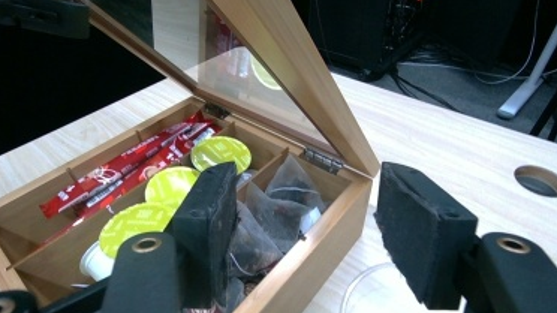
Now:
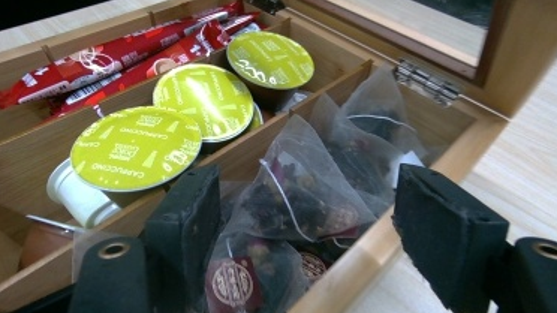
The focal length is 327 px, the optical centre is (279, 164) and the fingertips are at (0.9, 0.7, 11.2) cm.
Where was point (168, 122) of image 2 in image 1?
[156, 212]
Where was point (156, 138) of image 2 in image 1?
[150, 225]
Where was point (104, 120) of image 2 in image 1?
[116, 217]
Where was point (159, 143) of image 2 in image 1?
[152, 227]
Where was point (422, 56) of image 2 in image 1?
[315, 145]
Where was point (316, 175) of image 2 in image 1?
[252, 234]
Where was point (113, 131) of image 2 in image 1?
[122, 223]
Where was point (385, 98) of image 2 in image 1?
[295, 175]
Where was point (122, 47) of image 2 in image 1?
[120, 162]
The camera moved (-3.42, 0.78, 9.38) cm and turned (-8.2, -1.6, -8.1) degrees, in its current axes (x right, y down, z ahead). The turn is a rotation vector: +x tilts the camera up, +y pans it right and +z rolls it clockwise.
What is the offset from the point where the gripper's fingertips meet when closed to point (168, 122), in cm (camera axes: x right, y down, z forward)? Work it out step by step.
Match in image 1: (156, 212)
Lens distortion: small
Without the rotation = (156, 212) rotated by (8.2, 1.6, 8.1) degrees = (165, 148)
Shift in y = 148 − 122 = 26 px
Pixels from centre = 148 − 164 = -16 px
Depth = (focal length × move down − pixels from centre × move ahead) ÷ shift = (327 × 0.78 − (-16) × 9.38) ÷ 26 = (255.06 − (-150.08)) ÷ 26 = 405.14 ÷ 26 = 15.6 cm
Right of the camera = (x − centre x) × depth ÷ focal length = (168 − 279) × 15.6 ÷ 327 = -5.3 cm
Down from the camera = (y − centre y) × depth ÷ focal length = (122 − 164) × 15.6 ÷ 327 = -2.0 cm
Offset = (right, down, depth) − fingertips = (-5.3, -2.0, 15.6) − (0.9, 0.7, 11.2) = (-6.2, -2.7, 4.4) cm
Would closing now pinch that exact spot? no
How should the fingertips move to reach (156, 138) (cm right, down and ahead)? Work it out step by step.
Match in image 1: (150, 225)
Lens distortion: small
Without the rotation = (150, 225) rotated by (8.2, 1.6, 8.1) degrees = (158, 160)
Shift in y = 160 − 138 = 22 px
Pixels from centre = 160 − 164 = -4 px
Depth = (focal length × move down − pixels from centre × move ahead) ÷ shift = (327 × 0.78 − (-4) × 9.38) ÷ 22 = (255.06 − (-37.52)) ÷ 22 = 292.58 ÷ 22 = 13.3 cm
Right of the camera = (x − centre x) × depth ÷ focal length = (156 − 279) × 13.3 ÷ 327 = -5.0 cm
Down from the camera = (y − centre y) × depth ÷ focal length = (138 − 164) × 13.3 ÷ 327 = -1.1 cm
Offset = (right, down, depth) − fingertips = (-5.0, -1.1, 13.3) − (0.9, 0.7, 11.2) = (-5.9, -1.8, 2.1) cm
Would closing now pinch that exact spot? no
